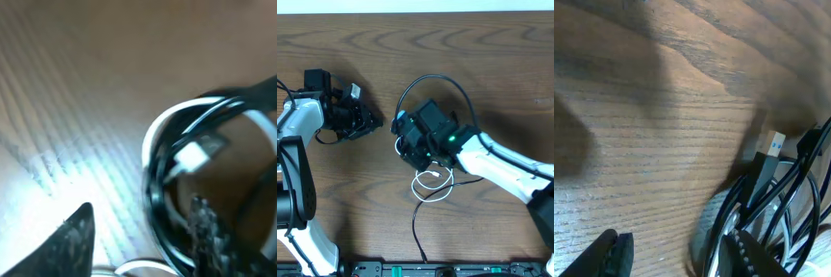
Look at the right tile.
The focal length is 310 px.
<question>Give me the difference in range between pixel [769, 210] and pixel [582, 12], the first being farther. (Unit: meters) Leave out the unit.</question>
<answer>0.105</answer>
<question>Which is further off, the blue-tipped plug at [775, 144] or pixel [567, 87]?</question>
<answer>blue-tipped plug at [775, 144]</answer>
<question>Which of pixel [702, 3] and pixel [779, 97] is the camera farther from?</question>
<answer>pixel [779, 97]</answer>
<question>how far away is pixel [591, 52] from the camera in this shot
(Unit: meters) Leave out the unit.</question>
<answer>0.093</answer>
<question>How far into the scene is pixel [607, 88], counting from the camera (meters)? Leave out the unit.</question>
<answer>0.101</answer>
